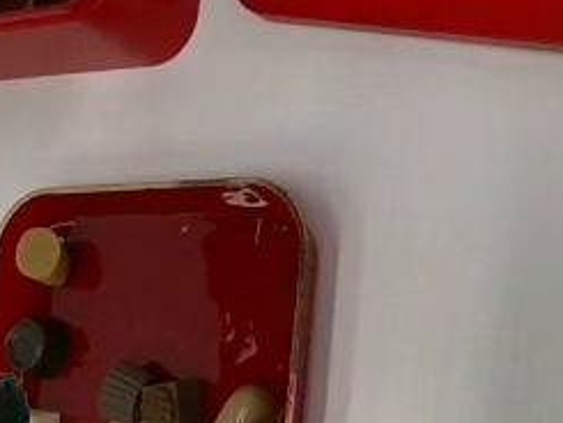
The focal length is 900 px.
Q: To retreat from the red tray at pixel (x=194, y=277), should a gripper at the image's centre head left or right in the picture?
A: Right
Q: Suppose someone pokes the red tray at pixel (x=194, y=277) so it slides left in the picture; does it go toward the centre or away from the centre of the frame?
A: Away from the centre
